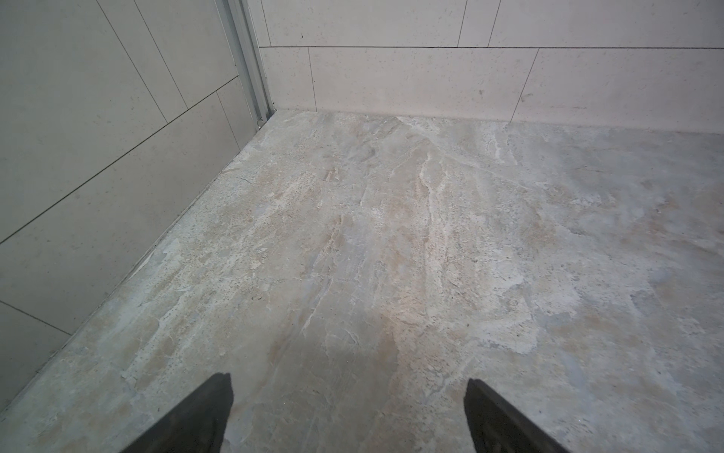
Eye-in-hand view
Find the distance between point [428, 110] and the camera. ~39.8 centimetres
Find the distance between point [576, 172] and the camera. ~27.3 centimetres
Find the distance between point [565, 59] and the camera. ~32.1 centimetres
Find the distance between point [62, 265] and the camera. ~22.6 centimetres
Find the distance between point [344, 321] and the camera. ~18.4 centimetres
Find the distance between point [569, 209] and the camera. ~24.0 centimetres
